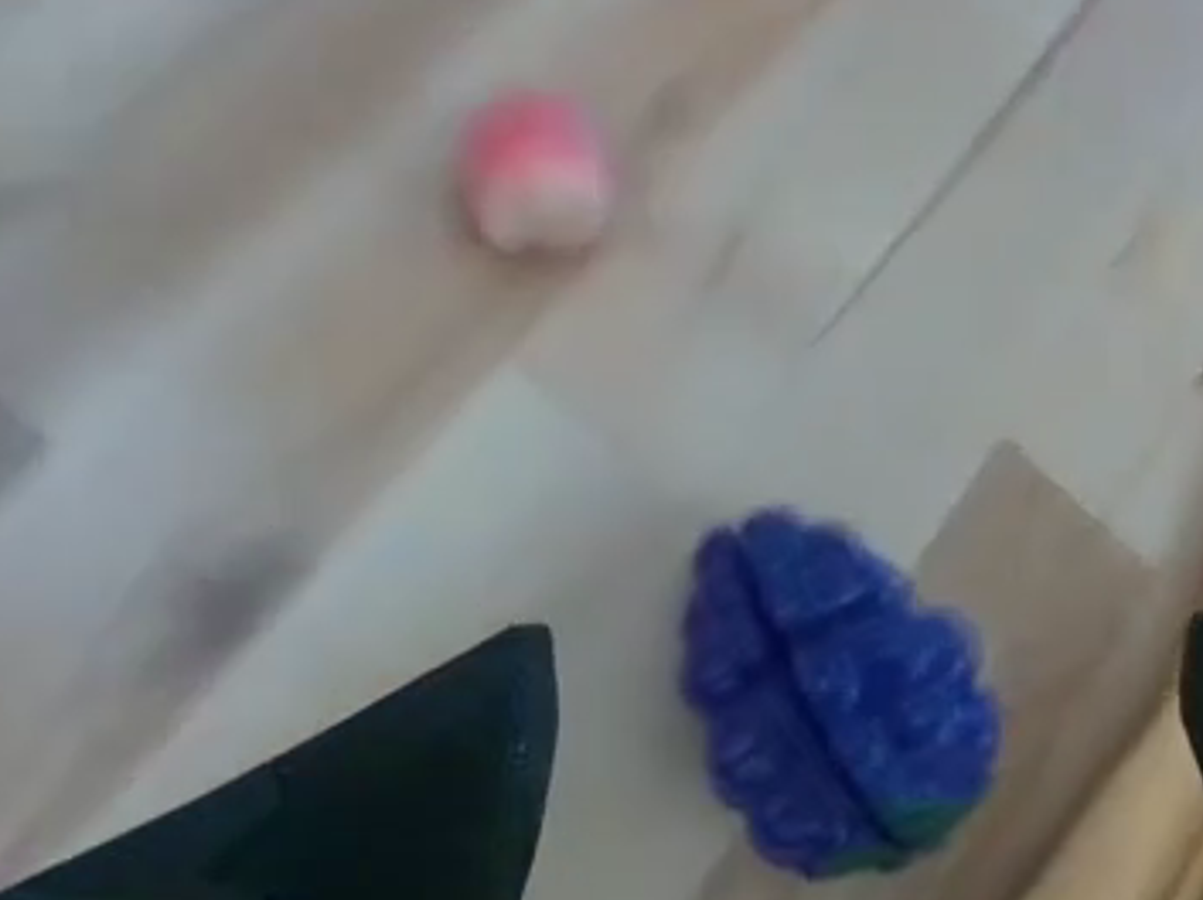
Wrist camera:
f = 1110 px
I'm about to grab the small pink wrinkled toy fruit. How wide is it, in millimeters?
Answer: 25
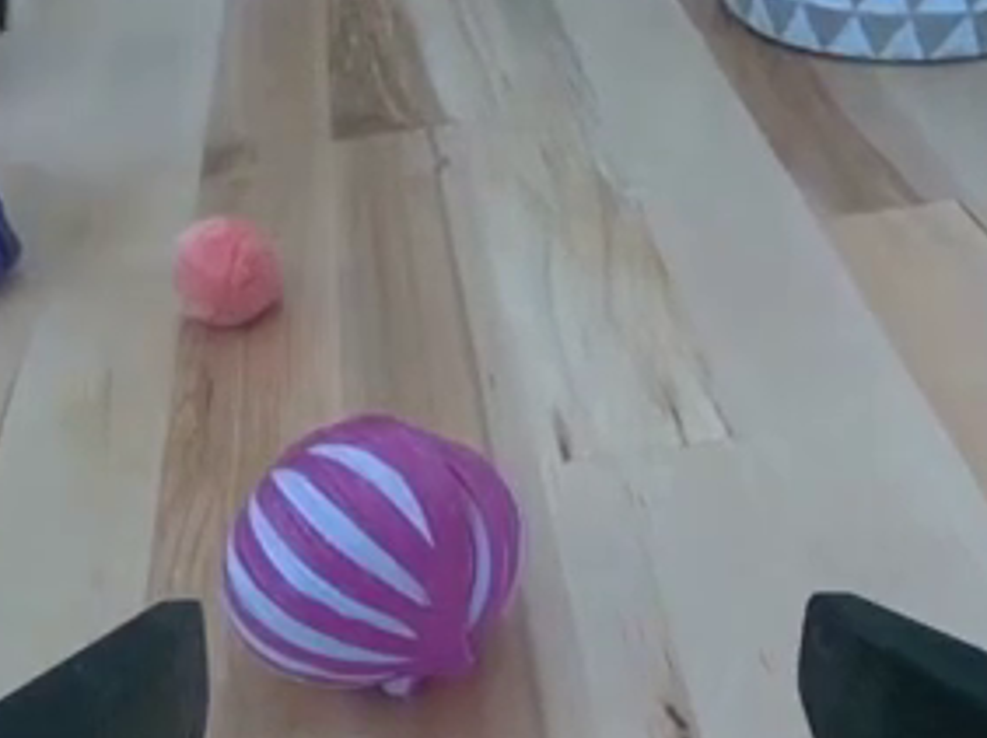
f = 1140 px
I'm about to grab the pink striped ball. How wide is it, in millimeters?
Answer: 47
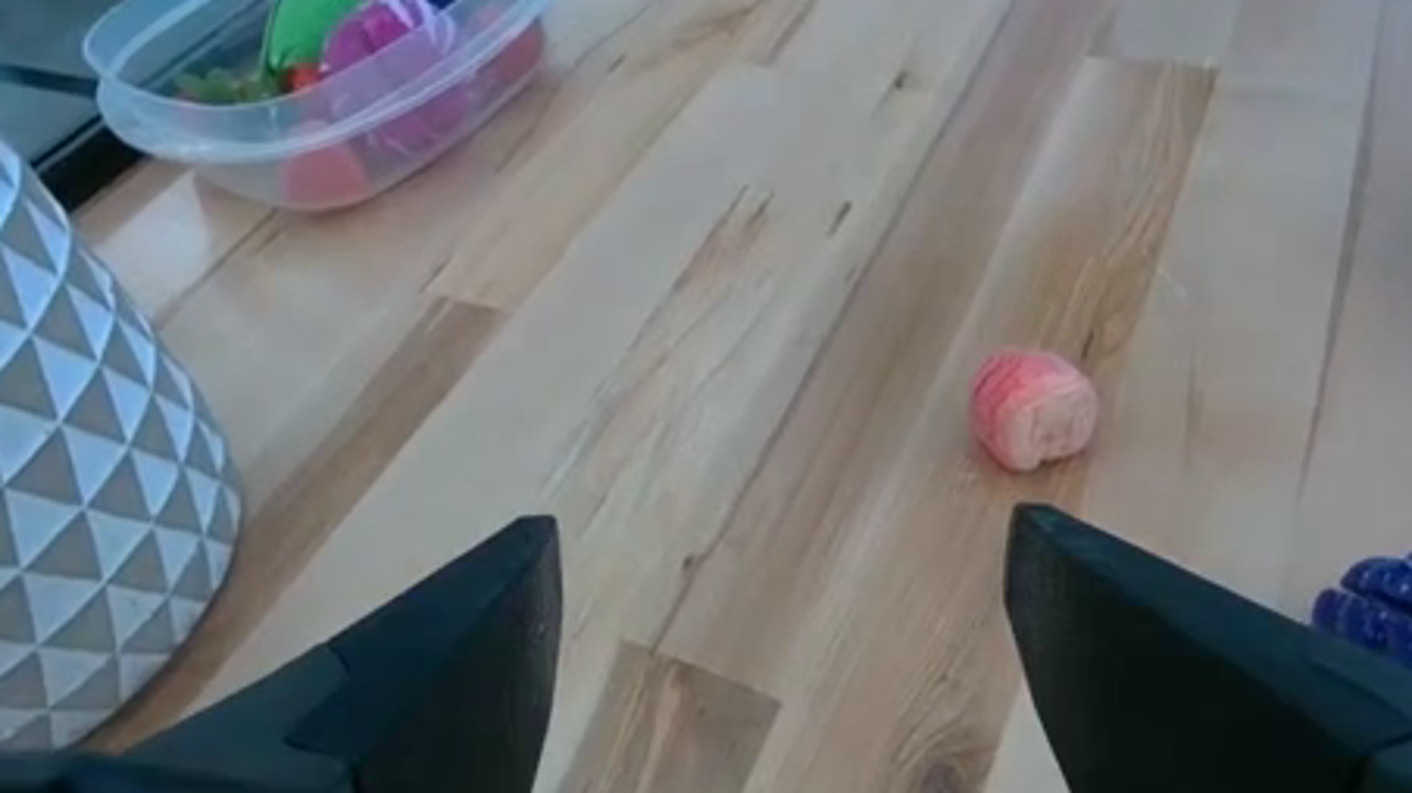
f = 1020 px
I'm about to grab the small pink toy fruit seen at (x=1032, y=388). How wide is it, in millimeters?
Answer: 27
